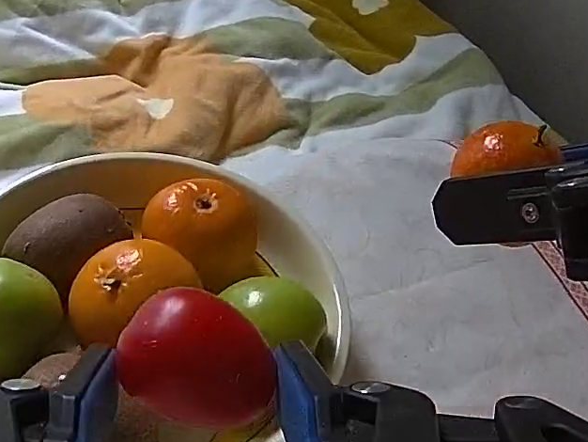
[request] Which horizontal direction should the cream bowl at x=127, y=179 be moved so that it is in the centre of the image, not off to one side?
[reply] right
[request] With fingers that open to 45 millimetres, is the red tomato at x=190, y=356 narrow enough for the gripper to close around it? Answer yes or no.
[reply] yes
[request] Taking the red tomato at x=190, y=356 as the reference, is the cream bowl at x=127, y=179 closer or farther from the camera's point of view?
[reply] farther
